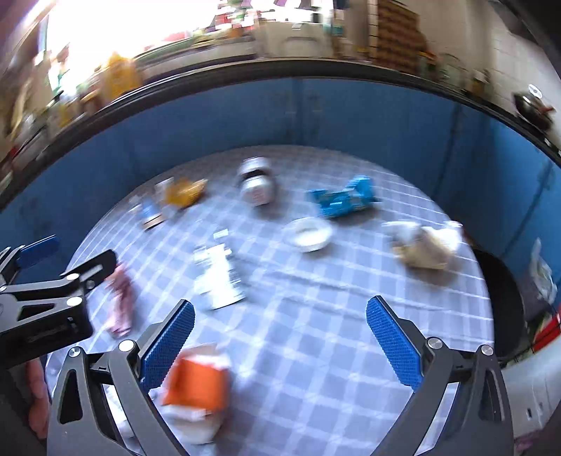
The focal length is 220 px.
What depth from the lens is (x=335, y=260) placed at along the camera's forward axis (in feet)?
0.679

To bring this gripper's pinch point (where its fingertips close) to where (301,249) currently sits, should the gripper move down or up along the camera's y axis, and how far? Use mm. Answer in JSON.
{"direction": "up", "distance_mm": 25}

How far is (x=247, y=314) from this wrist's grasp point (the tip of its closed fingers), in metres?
0.059

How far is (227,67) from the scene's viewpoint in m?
0.313

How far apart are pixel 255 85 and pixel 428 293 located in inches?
17.57

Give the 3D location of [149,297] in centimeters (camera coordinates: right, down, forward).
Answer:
(-13.4, 6.1, 18.6)

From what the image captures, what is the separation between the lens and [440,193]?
0.858 metres

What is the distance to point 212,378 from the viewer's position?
0.356 feet

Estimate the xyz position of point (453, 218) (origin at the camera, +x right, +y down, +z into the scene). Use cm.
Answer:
(112.8, -12.7, 106.0)

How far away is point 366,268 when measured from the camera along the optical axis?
0.646 feet

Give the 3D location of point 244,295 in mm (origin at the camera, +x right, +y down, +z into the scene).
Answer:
(-31, 51, 186)

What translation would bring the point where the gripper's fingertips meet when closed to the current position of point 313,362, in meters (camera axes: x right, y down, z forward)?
(0.024, 0.056, 0.010)

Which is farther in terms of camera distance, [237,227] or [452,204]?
[452,204]

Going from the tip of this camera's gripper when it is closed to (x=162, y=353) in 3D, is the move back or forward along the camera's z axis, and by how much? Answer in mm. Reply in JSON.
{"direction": "back", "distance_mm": 59}

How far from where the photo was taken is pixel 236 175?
13.35 inches

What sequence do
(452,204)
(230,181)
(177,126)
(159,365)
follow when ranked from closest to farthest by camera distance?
1. (159,365)
2. (230,181)
3. (177,126)
4. (452,204)

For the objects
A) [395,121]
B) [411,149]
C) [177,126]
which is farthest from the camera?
[411,149]

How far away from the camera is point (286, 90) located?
0.377m

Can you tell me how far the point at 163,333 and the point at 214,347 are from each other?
0.090 metres

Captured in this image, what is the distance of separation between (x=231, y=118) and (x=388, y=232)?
14.25 inches

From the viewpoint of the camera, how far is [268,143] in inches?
17.71

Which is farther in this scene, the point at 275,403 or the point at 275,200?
the point at 275,200

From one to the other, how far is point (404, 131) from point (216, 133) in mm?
558

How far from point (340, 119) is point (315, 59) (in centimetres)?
16.7

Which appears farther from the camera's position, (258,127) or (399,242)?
(258,127)

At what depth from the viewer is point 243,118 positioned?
1.285ft

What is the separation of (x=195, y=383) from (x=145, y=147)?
432 millimetres
